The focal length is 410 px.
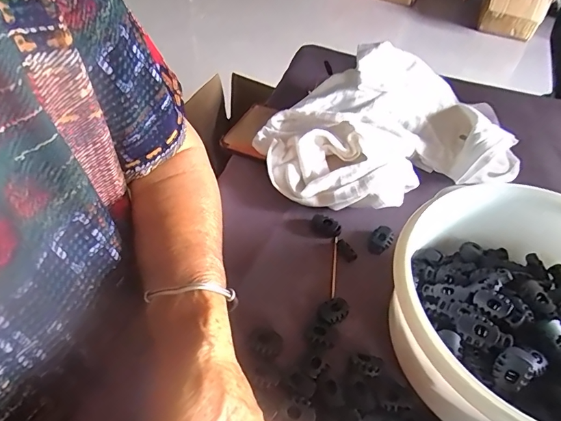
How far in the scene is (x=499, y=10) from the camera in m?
1.53

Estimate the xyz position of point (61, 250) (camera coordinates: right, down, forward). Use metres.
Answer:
(-0.129, 0.023, 0.238)

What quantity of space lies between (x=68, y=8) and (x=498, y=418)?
0.29 metres

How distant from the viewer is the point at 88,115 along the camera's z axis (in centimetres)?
24.5

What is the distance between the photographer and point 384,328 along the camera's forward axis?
11.06 inches

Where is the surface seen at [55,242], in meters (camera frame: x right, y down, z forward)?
(-0.130, 0.018, 0.235)

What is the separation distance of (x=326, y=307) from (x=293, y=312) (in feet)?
0.08

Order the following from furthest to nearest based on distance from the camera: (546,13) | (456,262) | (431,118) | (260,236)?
(546,13), (431,118), (260,236), (456,262)

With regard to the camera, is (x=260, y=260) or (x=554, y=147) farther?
(x=554, y=147)

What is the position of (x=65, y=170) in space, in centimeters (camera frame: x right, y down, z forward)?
(-12.1, -2.3, 22.9)

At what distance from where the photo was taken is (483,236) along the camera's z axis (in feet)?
0.99

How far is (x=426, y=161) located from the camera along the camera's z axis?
0.37 meters

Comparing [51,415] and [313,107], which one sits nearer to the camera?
[51,415]

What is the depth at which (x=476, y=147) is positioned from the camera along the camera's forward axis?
345 millimetres

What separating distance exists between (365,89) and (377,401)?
10.96 inches

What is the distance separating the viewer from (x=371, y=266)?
0.32m

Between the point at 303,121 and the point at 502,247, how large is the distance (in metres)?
0.20

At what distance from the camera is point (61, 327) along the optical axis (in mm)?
238

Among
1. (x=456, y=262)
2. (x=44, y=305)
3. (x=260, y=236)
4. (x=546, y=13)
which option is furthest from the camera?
(x=546, y=13)

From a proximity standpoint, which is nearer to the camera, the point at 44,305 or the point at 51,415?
the point at 44,305

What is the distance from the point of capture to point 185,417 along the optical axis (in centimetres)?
18.1

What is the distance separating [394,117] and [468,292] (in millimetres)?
183

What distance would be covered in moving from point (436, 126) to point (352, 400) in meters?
0.26
